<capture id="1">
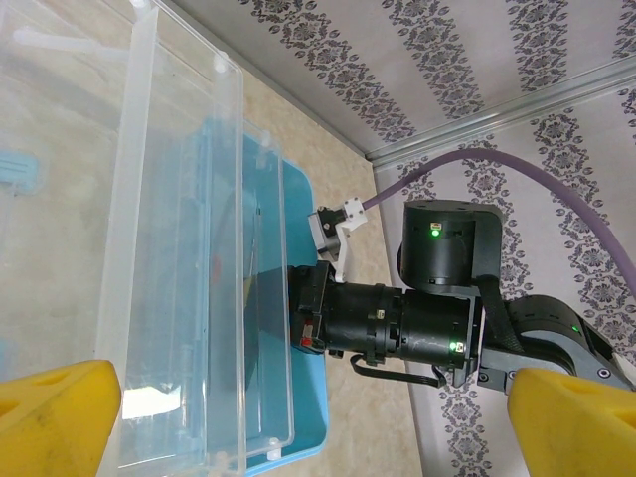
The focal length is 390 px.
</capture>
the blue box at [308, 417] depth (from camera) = 14 inches
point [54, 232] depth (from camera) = 10 inches
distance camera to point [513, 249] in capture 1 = 28 inches
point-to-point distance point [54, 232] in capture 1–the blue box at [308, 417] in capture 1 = 10 inches
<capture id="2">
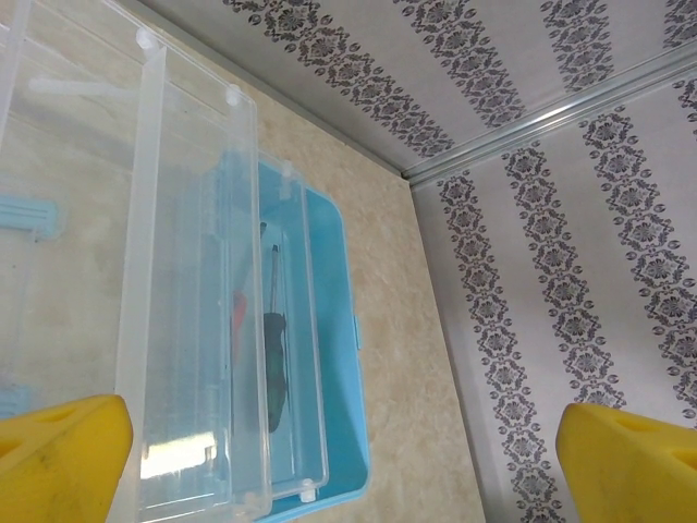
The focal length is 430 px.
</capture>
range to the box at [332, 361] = 16 inches
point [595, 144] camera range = 28 inches
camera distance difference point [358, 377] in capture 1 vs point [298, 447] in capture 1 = 10 inches
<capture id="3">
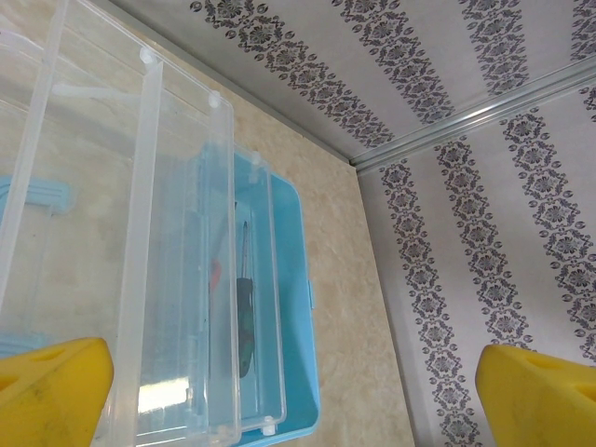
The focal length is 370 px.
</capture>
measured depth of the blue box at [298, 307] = 16 inches
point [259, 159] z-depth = 14 inches
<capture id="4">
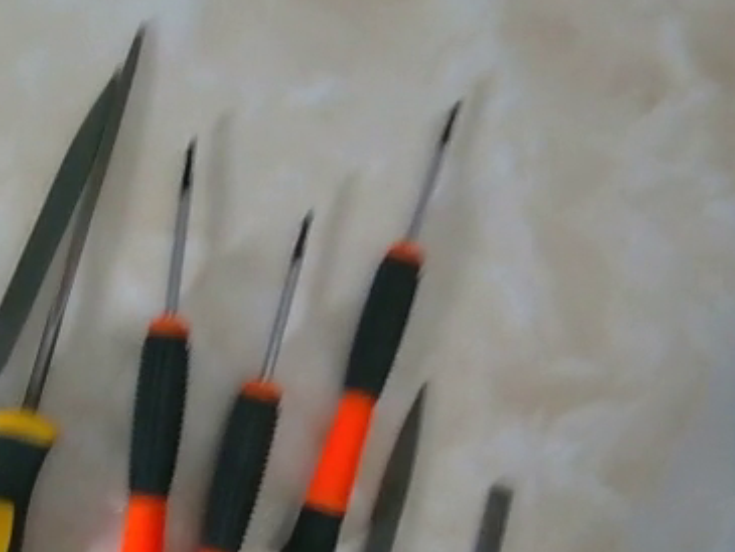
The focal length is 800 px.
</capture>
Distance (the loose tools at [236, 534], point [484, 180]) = 5 inches
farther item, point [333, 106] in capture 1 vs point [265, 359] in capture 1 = point [333, 106] in capture 1
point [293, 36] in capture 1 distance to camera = 20 inches
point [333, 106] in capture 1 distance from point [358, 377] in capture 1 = 18 inches
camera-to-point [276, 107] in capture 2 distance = 21 inches
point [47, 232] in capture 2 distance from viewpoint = 11 inches
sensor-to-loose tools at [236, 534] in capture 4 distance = 8 inches
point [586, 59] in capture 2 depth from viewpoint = 25 inches
